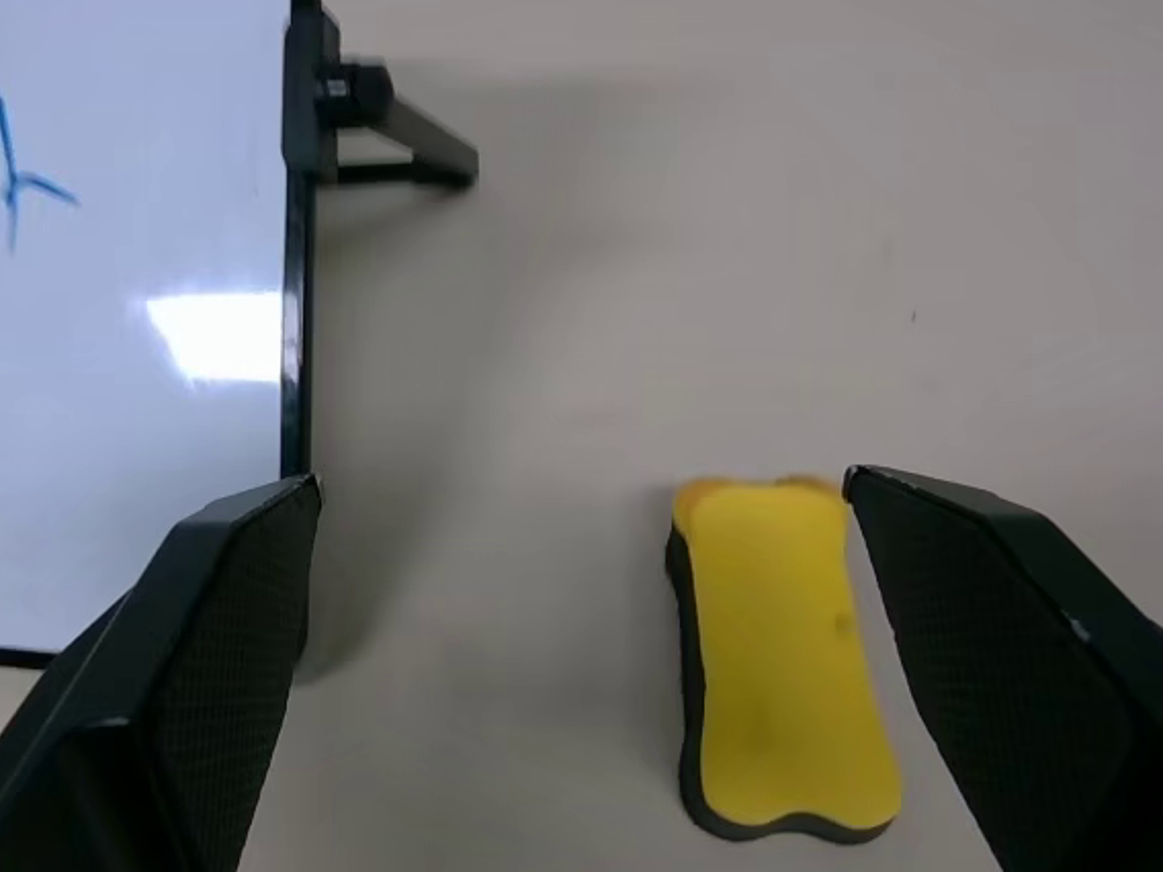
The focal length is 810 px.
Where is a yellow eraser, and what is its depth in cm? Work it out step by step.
Pixel: (783, 574)
Endpoints: (773, 484), (792, 829)
Span in the image = sqrt((792 - 773)**2 + (829 - 484)**2) = 346 px
Actual span ~ 7.2 cm
Depth = focal length * actual span / span in the image = 810 * 7.2 / 346 = 16.9 cm
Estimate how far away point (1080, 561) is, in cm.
7.1
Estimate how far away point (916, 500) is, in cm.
8.8
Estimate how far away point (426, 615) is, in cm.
19.6
